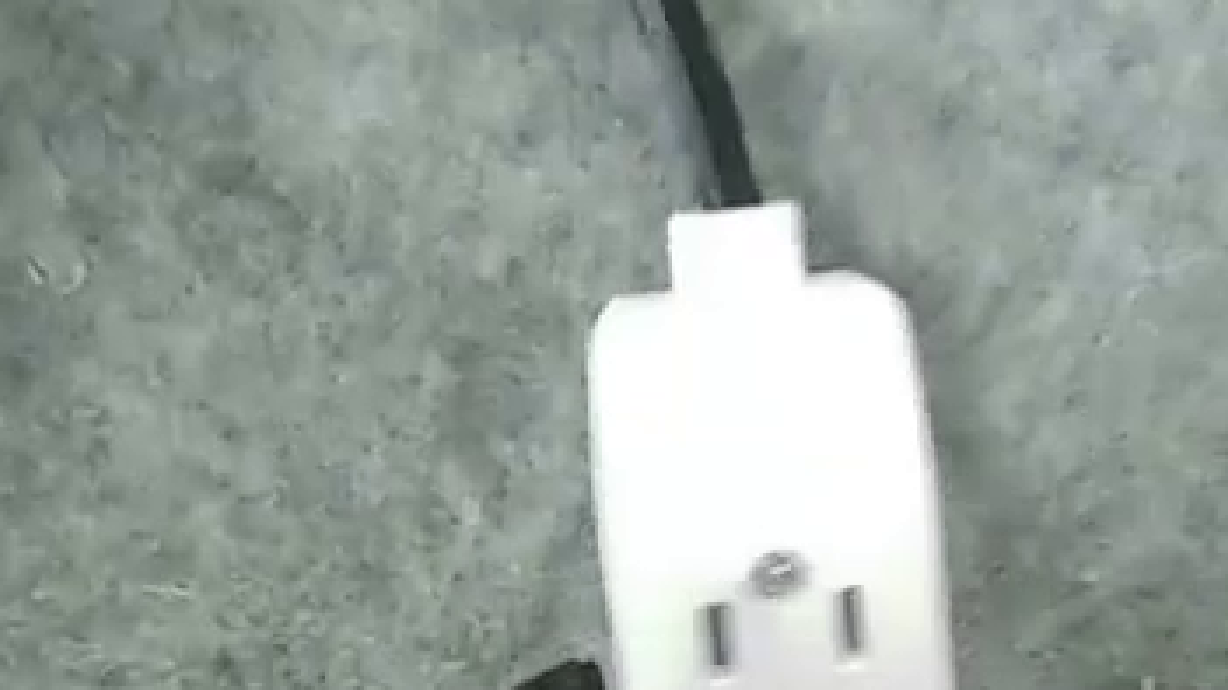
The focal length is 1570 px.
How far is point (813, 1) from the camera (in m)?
0.15
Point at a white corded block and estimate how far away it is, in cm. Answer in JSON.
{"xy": [771, 548], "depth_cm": 12.8}
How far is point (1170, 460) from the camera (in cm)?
16.3
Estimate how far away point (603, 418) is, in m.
0.13
